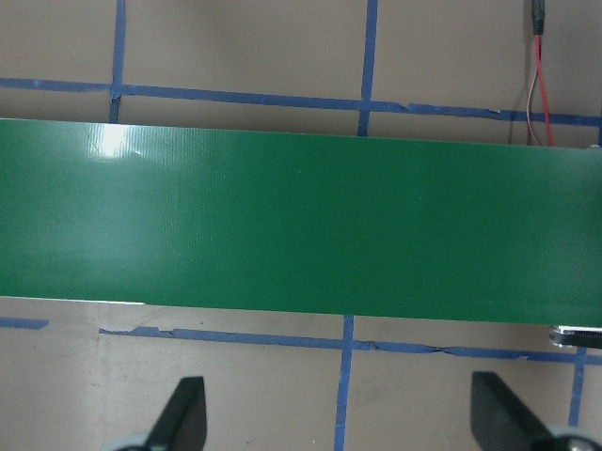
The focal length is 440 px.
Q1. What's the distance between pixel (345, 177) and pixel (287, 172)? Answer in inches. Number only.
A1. 1.9

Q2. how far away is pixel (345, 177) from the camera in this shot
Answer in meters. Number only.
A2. 0.364

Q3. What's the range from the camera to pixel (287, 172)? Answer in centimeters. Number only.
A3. 36.4

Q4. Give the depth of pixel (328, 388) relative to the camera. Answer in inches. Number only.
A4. 17.6

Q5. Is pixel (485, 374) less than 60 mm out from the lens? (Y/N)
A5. N.

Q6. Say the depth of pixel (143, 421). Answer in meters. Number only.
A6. 0.451

